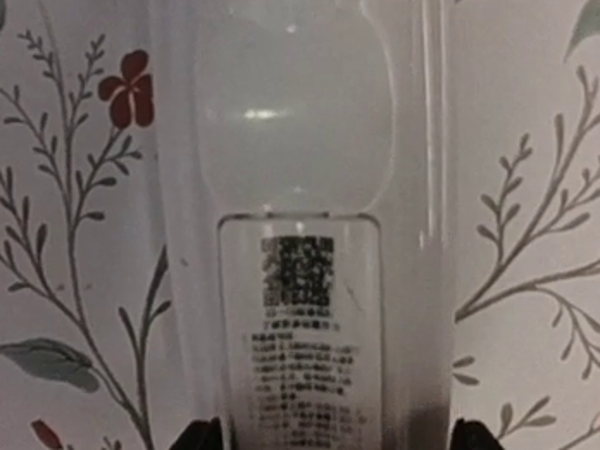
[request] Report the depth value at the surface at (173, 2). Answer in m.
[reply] 0.102
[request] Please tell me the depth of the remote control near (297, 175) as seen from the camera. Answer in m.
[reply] 0.084
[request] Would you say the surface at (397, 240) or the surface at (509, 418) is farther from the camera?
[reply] surface at (509, 418)
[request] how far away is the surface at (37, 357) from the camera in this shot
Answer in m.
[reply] 0.129
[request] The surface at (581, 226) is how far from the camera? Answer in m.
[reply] 0.102
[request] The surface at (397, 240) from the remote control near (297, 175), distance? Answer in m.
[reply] 0.018
